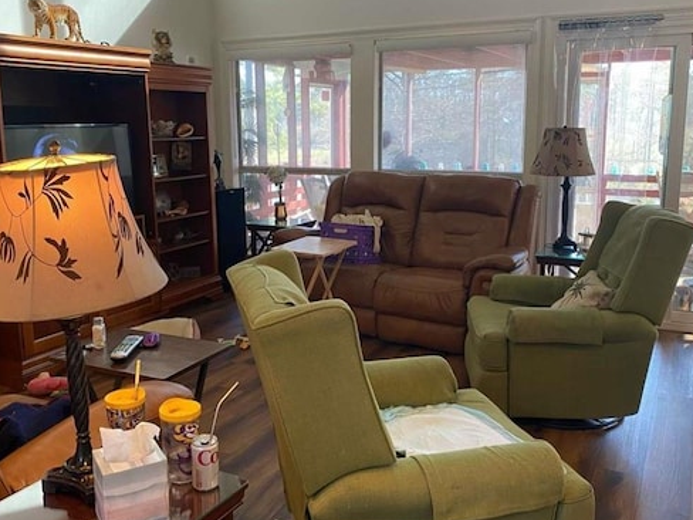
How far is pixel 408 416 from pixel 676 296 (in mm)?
3171

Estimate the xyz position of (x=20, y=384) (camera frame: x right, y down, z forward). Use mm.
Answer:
(-1794, 683, 3586)

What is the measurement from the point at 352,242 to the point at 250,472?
1.89 m

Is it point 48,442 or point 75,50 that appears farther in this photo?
point 75,50

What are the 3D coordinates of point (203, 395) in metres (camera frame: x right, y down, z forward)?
(-0.76, 0.72, 3.47)

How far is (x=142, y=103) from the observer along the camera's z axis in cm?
445

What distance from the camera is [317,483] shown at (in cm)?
157

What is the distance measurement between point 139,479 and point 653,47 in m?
4.30

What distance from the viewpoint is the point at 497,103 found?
488cm

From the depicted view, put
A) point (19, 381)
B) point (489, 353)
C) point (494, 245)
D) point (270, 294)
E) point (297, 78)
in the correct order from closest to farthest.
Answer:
point (270, 294), point (489, 353), point (19, 381), point (494, 245), point (297, 78)

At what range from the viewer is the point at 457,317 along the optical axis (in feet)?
12.8

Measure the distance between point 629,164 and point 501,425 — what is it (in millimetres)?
3023

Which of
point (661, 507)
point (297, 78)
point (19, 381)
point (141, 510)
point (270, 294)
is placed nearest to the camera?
point (141, 510)

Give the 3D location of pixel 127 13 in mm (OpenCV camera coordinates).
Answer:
(-1680, -1886, 4922)

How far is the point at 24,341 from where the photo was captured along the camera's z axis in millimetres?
3566

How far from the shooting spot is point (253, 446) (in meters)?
2.94

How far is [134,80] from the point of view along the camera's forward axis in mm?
4430

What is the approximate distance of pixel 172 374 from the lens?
254 cm

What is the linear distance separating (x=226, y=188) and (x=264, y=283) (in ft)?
14.2

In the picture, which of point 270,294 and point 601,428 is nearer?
point 270,294

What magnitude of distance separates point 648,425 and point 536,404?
1.94 feet

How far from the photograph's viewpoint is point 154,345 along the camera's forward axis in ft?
9.44

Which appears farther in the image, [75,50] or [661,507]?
[75,50]
